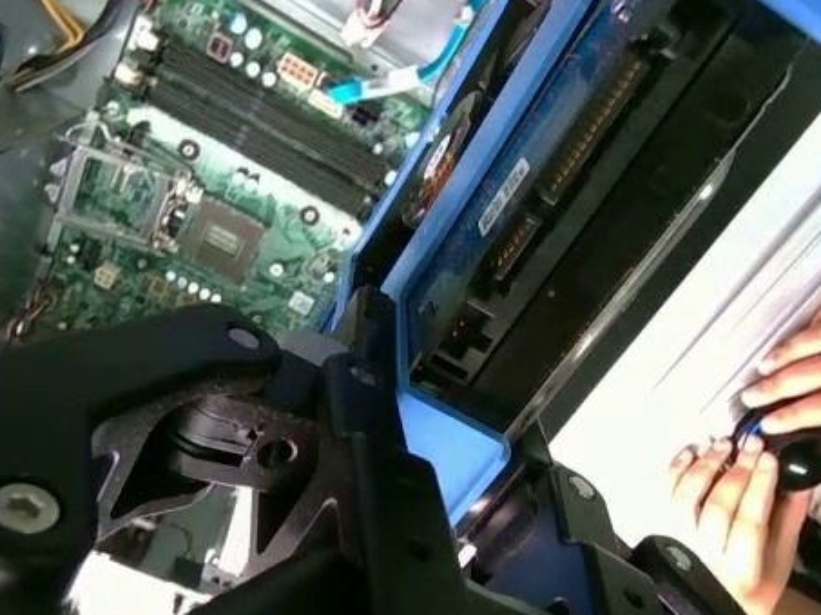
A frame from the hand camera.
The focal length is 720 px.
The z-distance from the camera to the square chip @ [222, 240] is 41.9 cm.
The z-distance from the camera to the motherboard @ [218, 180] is 40.2 cm.
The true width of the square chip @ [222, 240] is 4.0 cm.
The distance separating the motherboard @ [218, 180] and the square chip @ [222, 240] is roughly 3.4 cm.
